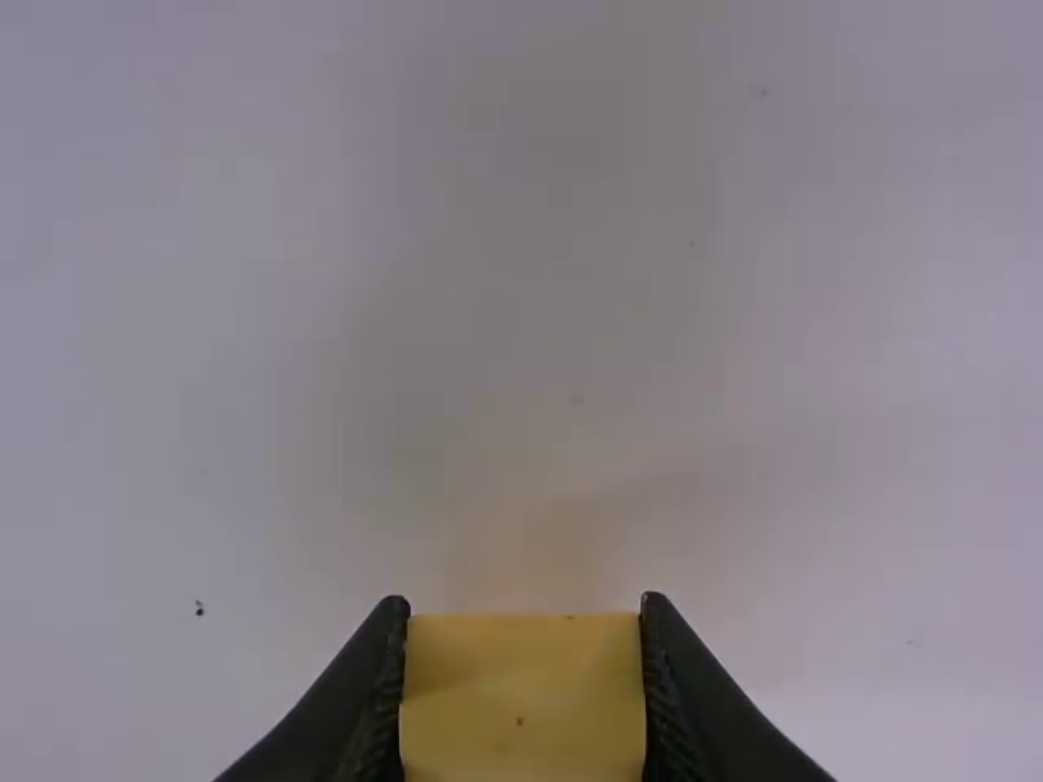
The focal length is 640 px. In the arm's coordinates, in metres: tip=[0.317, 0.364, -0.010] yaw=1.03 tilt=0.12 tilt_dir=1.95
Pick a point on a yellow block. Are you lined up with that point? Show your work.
Yellow block: pixel (522, 701)
Going straight down, the gripper lands at: (528, 632)
Gap right in the image ≈ -0.002 m
Gap up in the image ≈ 0.001 m
Image right, in the arm's axes = (cos(yaw), sin(yaw)) = (cos(1.03), sin(1.03)) = (0.515, 0.857)
Image up, in the arm's axes = (-sin(yaw), cos(yaw)) = (-0.857, 0.515)
Move = gap right · image right + gap up · image up = -0.002 · (0.515, 0.857) + 0.001 · (-0.857, 0.515) = (-0.002, -0.001) m
Target = tip + move = (0.317, 0.364) + (-0.002, -0.001) = (0.315, 0.363) m
Length of the move = √((-0.002)² + (-0.001)²) = 0.002 m
Lined up (within 0.02 m)? 0.002 < 0.02, so yes
